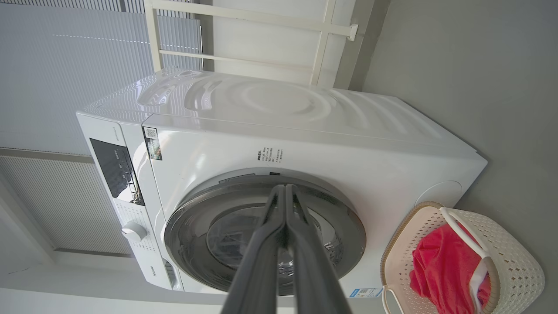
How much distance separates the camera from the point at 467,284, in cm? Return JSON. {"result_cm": 38.5}
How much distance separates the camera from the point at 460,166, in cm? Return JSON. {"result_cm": 42.0}
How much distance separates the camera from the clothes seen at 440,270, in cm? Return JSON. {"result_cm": 44.3}
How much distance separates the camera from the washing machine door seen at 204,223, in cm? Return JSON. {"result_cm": 46.2}
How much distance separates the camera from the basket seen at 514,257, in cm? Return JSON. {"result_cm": 33.2}
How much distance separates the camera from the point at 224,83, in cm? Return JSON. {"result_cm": 64.5}
